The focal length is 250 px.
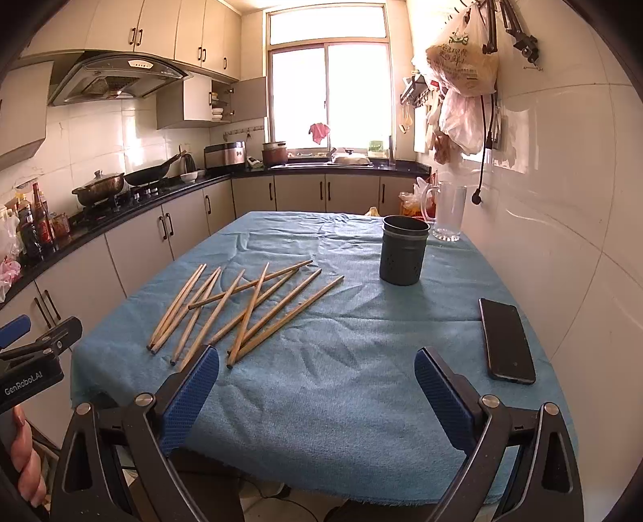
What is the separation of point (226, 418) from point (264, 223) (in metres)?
0.582

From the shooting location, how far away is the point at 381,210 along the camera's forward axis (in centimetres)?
162.8

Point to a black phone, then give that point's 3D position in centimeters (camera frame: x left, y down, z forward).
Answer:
(507, 339), at (-24.9, 10.0, 25.0)

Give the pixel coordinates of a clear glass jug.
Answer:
(446,214)

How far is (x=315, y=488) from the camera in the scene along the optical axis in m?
0.146

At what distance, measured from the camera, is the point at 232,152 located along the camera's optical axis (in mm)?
1654

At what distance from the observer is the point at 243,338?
275mm

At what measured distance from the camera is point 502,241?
58.1 centimetres

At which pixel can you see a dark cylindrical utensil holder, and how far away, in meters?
[404,251], 0.373 meters

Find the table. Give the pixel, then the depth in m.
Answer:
(341, 382), 0.227 m

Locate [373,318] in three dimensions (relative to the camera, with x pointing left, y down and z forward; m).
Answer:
(-0.071, 0.077, 0.325)

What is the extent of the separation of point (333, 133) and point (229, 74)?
1125 mm

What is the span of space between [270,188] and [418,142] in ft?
3.809

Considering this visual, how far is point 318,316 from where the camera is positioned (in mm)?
328

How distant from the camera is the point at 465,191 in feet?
1.776

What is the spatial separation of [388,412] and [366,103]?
2272mm

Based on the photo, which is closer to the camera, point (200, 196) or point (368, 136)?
point (200, 196)

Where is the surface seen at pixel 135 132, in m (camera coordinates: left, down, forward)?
(1.307, -0.949, 1.212)

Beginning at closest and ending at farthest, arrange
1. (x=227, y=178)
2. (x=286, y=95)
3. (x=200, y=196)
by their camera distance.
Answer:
(x=200, y=196), (x=227, y=178), (x=286, y=95)

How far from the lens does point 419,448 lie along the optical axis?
0.152 meters

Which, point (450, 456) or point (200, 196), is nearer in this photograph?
point (450, 456)
